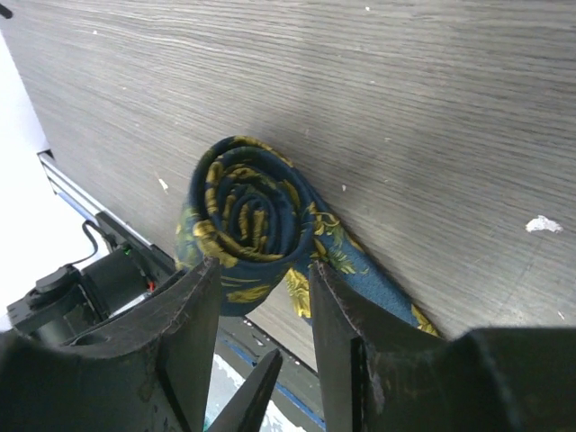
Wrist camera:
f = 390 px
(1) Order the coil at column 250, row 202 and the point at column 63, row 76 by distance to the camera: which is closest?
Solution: The coil at column 250, row 202, by the look of it.
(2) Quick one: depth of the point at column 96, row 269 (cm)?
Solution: Looks like 42.1 centimeters.
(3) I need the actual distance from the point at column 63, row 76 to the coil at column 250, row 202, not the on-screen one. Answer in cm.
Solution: About 30.7 centimeters apart.
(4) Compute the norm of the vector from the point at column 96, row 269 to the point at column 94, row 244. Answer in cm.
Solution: Straight line: 7.8 centimeters.
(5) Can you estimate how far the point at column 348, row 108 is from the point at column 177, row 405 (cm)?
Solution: Straight line: 13.1 centimeters.
